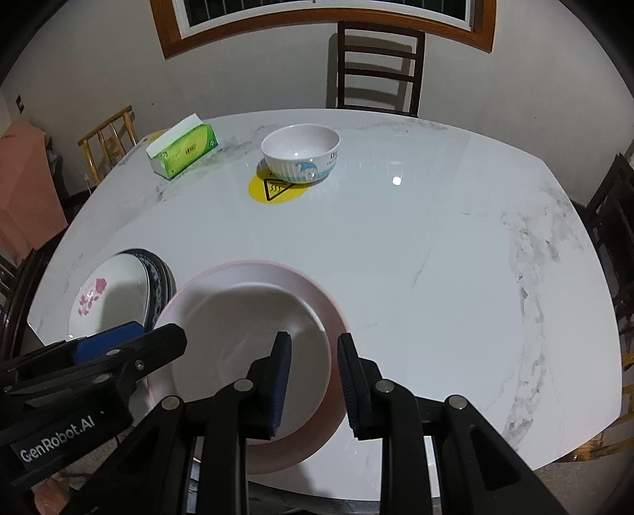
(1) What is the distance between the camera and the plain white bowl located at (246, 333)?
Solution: 17.8 centimeters
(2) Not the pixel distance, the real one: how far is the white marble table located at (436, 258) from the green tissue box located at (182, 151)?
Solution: 47.2 centimeters
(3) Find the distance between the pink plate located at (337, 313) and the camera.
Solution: 15.4 centimeters
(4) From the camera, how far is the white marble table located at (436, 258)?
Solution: 26.6 centimeters
